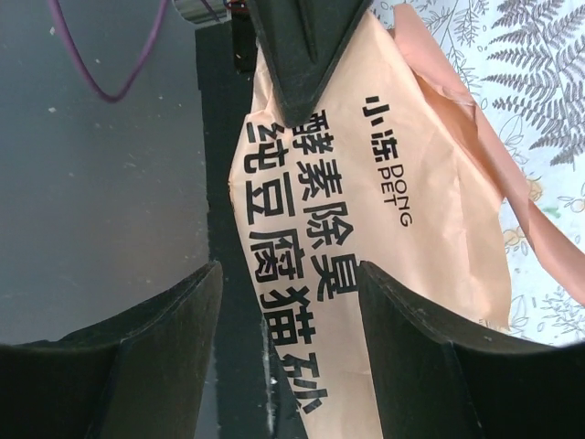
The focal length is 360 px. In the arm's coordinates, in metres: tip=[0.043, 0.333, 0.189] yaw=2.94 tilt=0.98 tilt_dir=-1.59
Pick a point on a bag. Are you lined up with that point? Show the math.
Bag: pixel (395, 177)
Going straight down, the gripper lands at: (307, 266)
Error right in the image ≈ 0.043 m
Error up in the image ≈ 0.045 m
Image right, in the arm's axes = (cos(yaw), sin(yaw)) = (cos(2.94), sin(2.94)) = (-0.980, 0.200)
Image up, in the arm's axes = (-sin(yaw), cos(yaw)) = (-0.200, -0.980)
Move = error right * image right + error up * image up = 0.043 * (-0.980, 0.200) + 0.045 * (-0.200, -0.980) = (-0.051, -0.036) m
Target = tip + move = (0.043, 0.333) + (-0.051, -0.036) = (-0.008, 0.297) m
Distance to move = sqrt((-0.051)^2 + (-0.036)^2) = 0.062 m
Lined up (within 0.02 m)? 0.062 >= 0.02, so no
